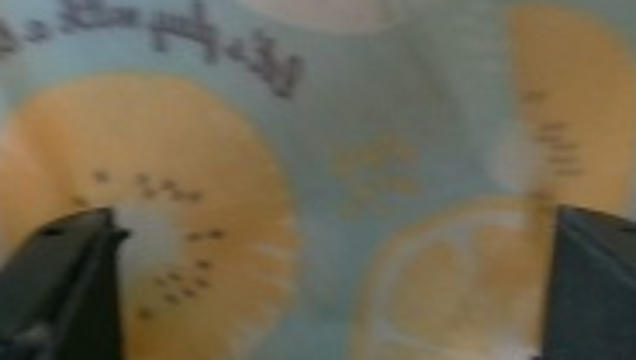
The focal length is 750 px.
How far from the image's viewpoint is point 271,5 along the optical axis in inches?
3.57

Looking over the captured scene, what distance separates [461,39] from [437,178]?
0.68 inches

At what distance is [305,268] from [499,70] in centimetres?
3.5

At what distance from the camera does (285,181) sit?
0.308 ft

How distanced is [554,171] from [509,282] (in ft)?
0.050

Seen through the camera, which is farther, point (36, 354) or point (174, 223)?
point (174, 223)

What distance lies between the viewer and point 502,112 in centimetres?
9.6

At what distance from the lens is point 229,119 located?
3.64 inches

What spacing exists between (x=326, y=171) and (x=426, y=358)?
2.8 centimetres

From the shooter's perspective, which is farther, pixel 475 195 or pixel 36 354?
pixel 475 195

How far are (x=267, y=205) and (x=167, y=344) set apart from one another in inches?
0.89

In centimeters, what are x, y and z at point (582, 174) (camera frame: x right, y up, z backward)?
(3.3, 0.1, -9.7)

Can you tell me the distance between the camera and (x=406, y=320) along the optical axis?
98mm

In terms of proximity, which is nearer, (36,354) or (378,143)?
(36,354)

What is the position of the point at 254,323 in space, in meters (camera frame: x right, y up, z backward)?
(-0.008, -0.019, -0.097)

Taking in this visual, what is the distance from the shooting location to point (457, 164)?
0.314 feet

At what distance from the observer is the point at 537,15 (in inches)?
3.75

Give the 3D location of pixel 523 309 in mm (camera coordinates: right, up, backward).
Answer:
(26, -17, -97)

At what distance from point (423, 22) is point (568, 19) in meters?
0.018

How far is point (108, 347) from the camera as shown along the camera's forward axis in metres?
0.087

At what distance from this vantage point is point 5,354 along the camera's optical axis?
0.211 feet
